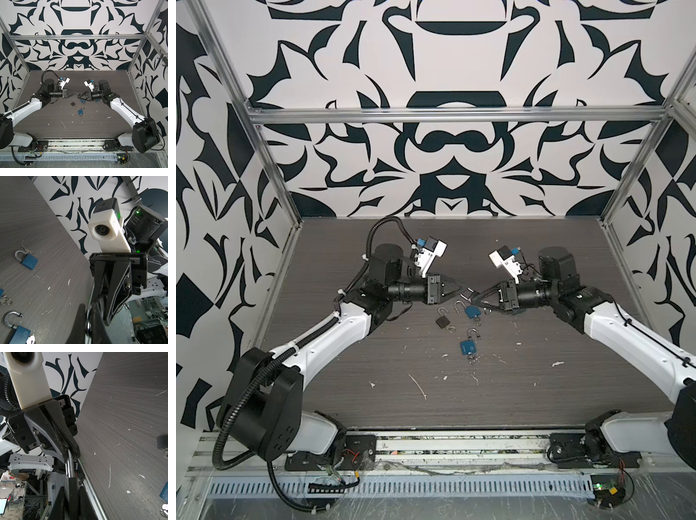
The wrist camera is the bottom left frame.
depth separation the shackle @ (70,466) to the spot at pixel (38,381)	3.0 cm
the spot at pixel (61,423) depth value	10.6 cm
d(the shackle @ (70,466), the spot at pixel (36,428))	5.9 cm
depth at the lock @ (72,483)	7.5 cm
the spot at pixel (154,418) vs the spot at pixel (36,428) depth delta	17.6 cm
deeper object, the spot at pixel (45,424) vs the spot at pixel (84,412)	the spot at pixel (84,412)
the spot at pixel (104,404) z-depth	46.7 cm
